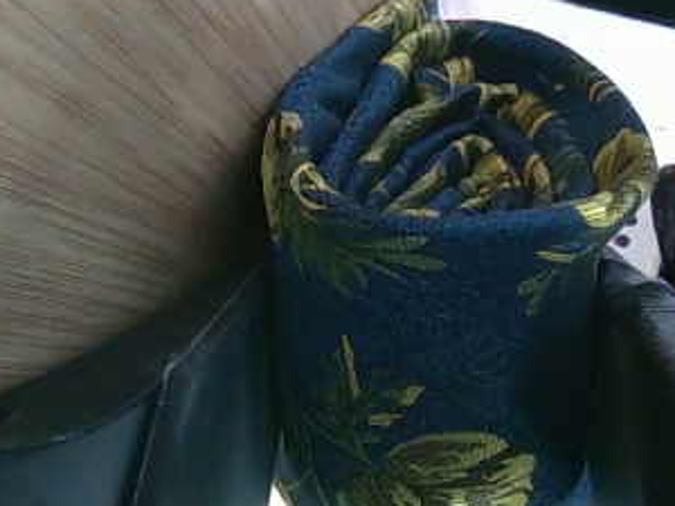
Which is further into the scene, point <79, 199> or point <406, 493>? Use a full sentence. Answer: As for point <79, 199> and point <406, 493>, the farther away is point <406, 493>.
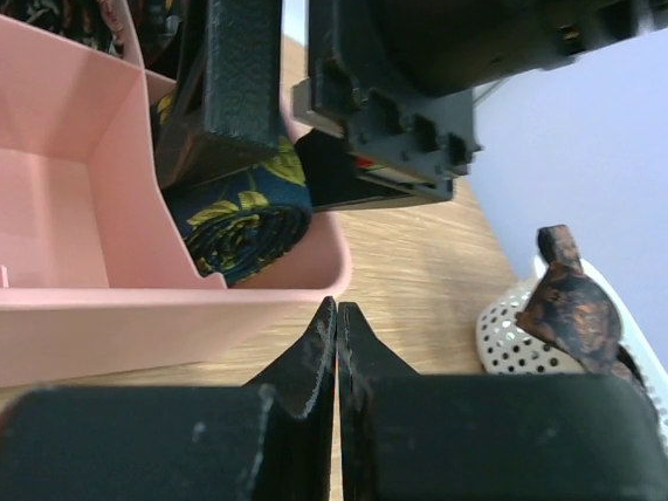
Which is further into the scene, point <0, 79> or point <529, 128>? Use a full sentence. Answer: As for point <0, 79> and point <529, 128>, the farther away is point <529, 128>.
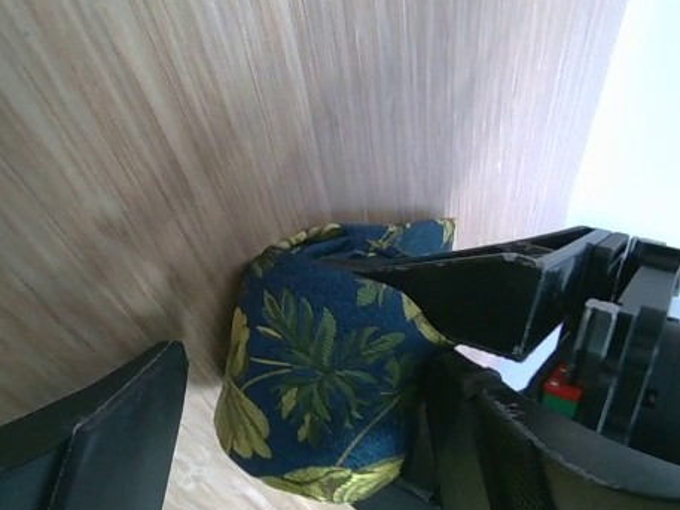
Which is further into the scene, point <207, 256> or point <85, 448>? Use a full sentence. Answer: As for point <207, 256> and point <85, 448>, the farther away is point <207, 256>.
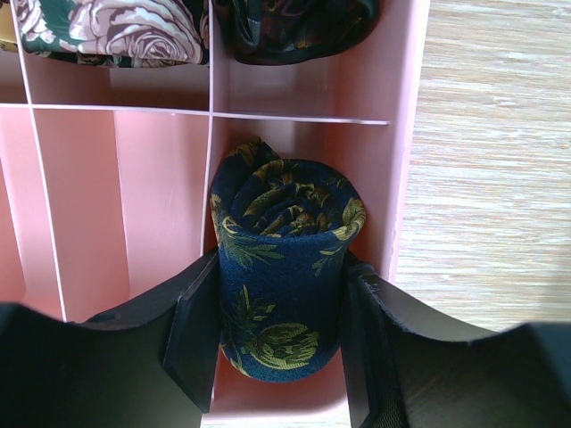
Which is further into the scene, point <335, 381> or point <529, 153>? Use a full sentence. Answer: As for point <335, 381> and point <529, 153>, the farther away is point <529, 153>.
